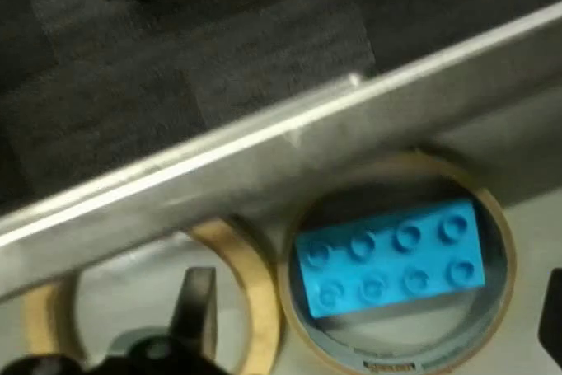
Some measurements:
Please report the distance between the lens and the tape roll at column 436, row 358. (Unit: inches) About 9.0 in.
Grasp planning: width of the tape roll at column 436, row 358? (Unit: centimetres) I'd say 8.5 cm.
